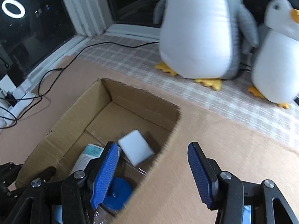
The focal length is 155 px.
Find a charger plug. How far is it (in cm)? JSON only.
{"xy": [136, 146], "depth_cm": 21.1}
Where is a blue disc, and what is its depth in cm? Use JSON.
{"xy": [117, 191], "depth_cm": 18.4}
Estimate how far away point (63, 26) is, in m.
0.46
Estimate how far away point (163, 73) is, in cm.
34.3
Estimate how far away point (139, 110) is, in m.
0.26
